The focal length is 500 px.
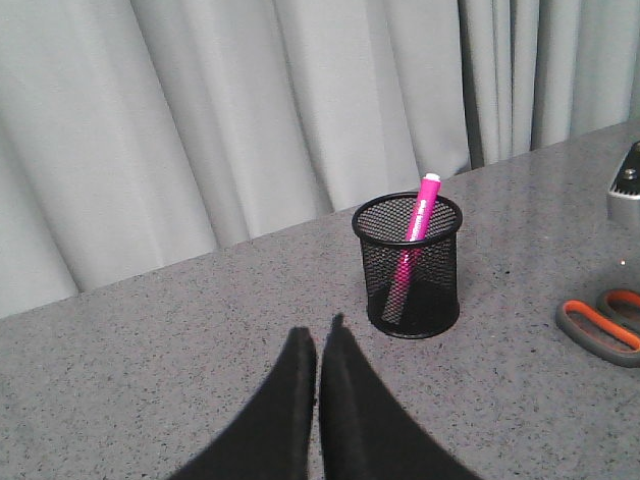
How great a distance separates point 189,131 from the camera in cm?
55.4

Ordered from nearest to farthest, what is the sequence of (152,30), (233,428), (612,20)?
(233,428) < (152,30) < (612,20)

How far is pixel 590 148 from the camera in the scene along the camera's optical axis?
69.2 cm

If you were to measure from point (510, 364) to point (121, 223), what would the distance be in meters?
0.415

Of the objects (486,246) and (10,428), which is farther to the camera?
(486,246)

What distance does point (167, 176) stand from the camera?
53.3cm

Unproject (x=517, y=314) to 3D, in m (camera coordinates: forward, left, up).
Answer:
(0.431, -0.167, -0.063)

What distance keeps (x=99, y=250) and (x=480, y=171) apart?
49.0 cm

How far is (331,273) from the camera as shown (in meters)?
0.525

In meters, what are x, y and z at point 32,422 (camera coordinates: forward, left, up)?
(0.405, 0.227, -0.143)

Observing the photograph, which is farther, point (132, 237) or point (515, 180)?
point (515, 180)

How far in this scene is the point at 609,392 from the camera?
0.351 m

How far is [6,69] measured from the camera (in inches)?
18.57

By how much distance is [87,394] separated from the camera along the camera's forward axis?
1.388ft

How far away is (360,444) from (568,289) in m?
0.437

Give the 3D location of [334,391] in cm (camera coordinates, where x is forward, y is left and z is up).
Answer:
(8.7, -0.3, -2.6)

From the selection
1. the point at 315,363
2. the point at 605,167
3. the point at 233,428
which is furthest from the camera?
the point at 605,167

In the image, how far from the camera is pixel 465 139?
2.321 feet

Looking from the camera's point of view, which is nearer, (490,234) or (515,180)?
(490,234)

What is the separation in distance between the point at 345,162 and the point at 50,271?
35.3cm

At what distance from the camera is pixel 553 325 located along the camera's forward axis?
415 millimetres

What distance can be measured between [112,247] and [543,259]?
18.06 inches

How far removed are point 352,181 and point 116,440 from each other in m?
0.387
